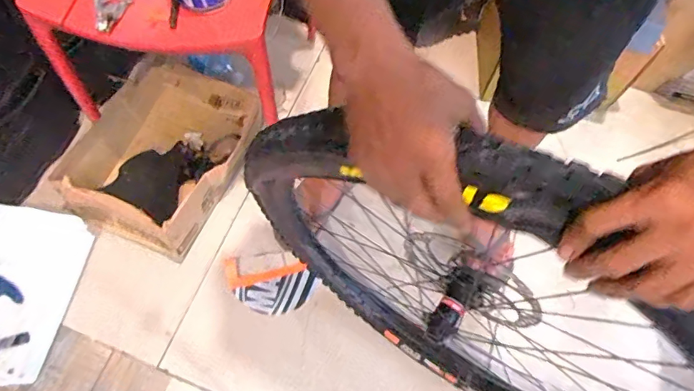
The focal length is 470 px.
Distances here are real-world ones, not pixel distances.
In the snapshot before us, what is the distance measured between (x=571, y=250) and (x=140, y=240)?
0.894 meters

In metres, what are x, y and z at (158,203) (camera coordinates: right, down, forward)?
(-0.430, 0.019, 1.045)

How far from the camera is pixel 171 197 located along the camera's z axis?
1059 millimetres

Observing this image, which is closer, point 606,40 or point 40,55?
point 606,40

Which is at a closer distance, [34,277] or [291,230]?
[291,230]

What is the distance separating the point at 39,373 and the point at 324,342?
54.7cm

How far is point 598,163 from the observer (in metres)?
1.303

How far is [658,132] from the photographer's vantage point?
1.246m

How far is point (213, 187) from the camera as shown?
1015 mm

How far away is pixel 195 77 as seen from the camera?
1.070m

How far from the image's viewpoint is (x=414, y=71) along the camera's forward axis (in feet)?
1.149

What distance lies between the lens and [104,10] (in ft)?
2.397

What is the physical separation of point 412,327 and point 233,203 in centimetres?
48.5

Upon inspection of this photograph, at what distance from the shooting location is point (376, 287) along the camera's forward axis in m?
0.843

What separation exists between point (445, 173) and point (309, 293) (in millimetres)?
673

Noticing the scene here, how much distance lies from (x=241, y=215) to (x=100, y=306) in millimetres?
343

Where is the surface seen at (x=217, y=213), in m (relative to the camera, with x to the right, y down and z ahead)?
(-0.297, 0.042, 1.061)

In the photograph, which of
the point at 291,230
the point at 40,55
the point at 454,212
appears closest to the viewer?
the point at 454,212

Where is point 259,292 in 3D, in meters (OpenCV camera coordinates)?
(-0.185, 0.202, 0.983)

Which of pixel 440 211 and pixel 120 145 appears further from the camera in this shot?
pixel 120 145

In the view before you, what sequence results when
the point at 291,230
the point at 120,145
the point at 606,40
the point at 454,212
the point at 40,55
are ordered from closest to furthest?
the point at 454,212 → the point at 606,40 → the point at 291,230 → the point at 40,55 → the point at 120,145

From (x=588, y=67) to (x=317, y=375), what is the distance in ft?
2.292

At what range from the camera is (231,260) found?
100.5 cm
